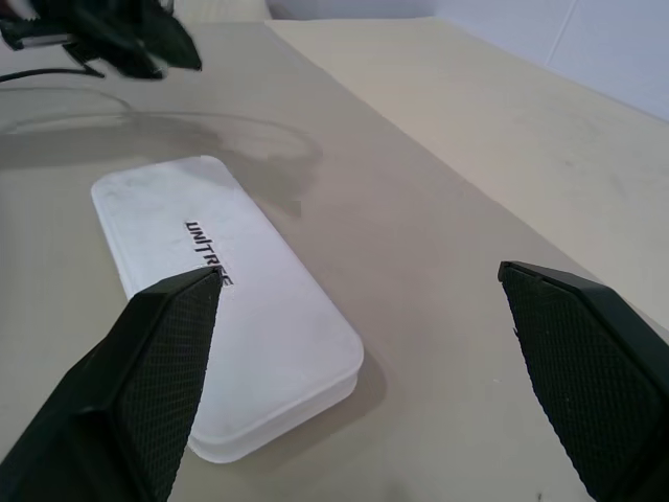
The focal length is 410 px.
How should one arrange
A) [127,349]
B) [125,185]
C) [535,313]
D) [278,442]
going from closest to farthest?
[127,349]
[535,313]
[278,442]
[125,185]

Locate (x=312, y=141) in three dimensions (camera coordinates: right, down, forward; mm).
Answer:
(-16, -108, 405)

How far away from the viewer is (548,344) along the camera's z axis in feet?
0.268

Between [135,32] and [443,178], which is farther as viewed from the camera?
[443,178]

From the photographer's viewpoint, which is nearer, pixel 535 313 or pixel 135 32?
pixel 535 313

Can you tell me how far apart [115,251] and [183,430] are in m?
0.184

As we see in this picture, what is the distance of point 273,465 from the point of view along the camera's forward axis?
6.94 inches

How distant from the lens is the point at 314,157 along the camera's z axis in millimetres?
382

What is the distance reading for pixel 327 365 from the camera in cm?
19.2

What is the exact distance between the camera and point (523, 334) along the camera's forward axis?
3.64 inches

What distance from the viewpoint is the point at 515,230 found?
13.78 inches

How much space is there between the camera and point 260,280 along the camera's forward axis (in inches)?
8.93

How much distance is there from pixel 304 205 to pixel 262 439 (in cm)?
18.5

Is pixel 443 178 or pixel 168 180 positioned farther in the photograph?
pixel 443 178

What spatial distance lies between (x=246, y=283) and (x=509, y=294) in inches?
6.05

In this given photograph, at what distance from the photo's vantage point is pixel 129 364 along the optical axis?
0.198 feet

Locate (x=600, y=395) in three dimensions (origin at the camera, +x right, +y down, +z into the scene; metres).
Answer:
(0.045, 0.024, 0.067)

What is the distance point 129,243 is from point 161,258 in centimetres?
2.3

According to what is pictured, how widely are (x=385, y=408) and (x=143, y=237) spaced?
16.4cm

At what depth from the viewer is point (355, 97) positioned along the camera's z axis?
513 millimetres

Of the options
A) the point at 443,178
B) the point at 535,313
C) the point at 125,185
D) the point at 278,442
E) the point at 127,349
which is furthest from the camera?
the point at 443,178

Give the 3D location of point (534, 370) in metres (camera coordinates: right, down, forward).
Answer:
(0.044, 0.025, 0.087)

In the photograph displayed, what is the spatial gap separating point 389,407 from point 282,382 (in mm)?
58
